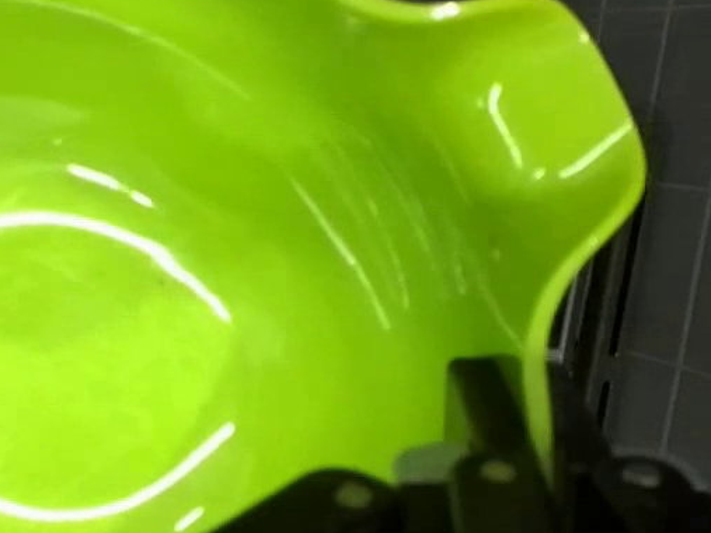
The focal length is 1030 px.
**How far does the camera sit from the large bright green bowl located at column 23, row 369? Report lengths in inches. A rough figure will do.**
9 inches

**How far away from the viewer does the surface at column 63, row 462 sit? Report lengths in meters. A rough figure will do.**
0.22 meters

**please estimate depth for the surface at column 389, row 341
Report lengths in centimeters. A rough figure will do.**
21 centimeters

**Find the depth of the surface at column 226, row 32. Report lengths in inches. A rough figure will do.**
7 inches

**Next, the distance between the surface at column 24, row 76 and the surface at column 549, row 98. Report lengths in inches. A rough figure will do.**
4 inches

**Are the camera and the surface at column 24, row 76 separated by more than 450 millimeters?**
no

